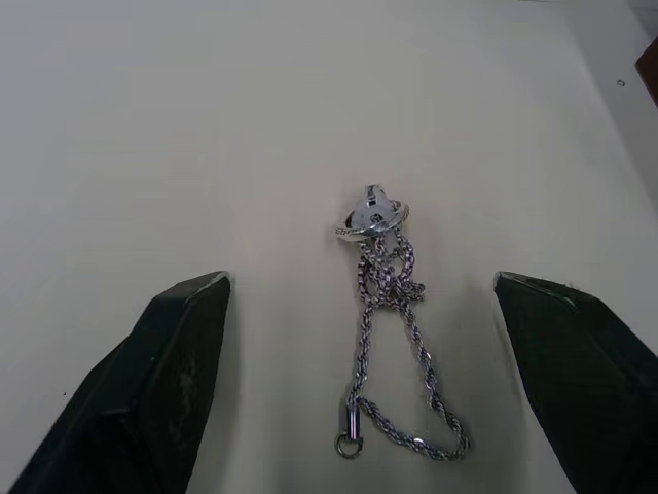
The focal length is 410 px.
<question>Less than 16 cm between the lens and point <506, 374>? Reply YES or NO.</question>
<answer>YES.</answer>
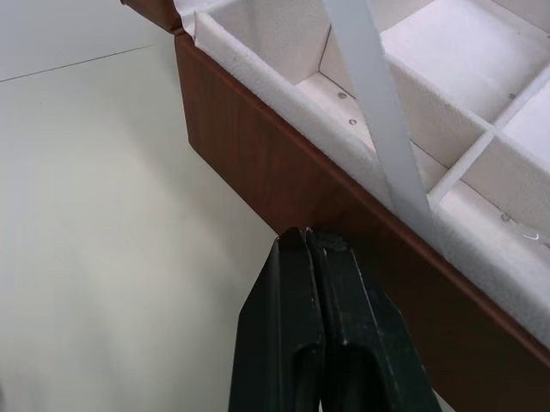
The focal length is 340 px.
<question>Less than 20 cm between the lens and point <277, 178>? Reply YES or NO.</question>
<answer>YES.</answer>
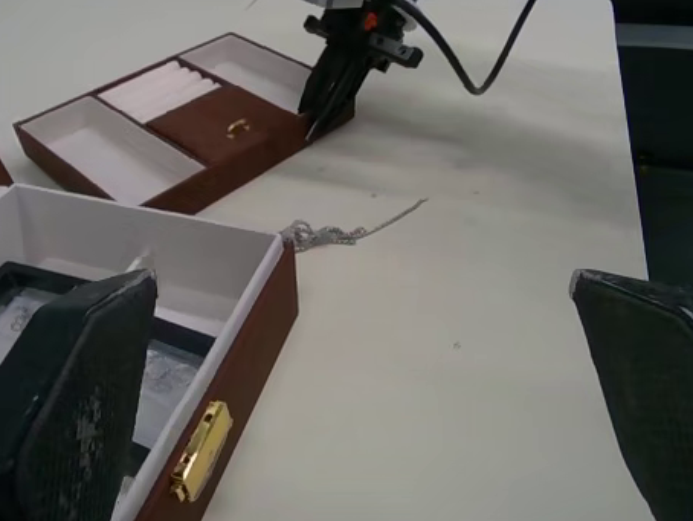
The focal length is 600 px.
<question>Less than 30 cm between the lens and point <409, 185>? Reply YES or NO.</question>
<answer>NO.</answer>
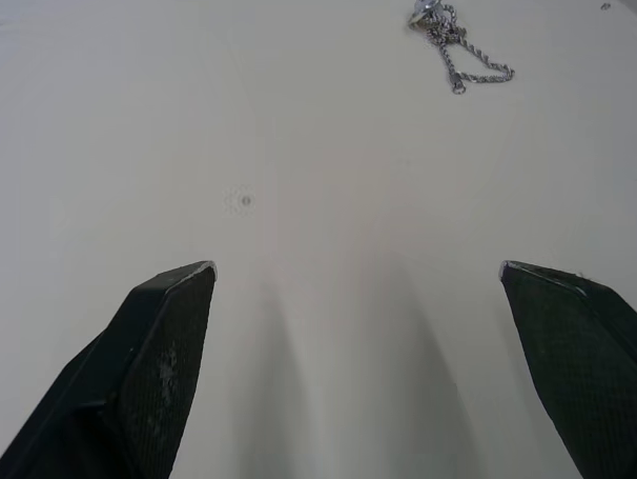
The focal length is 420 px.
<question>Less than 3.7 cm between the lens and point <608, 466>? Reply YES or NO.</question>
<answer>NO.</answer>
